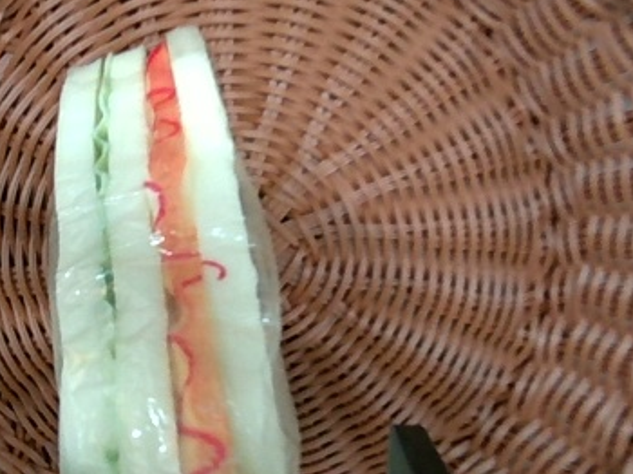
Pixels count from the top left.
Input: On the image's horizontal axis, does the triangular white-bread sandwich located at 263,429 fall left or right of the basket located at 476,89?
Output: left
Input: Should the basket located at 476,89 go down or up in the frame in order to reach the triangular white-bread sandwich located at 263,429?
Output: down
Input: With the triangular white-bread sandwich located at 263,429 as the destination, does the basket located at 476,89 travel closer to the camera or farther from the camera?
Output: closer
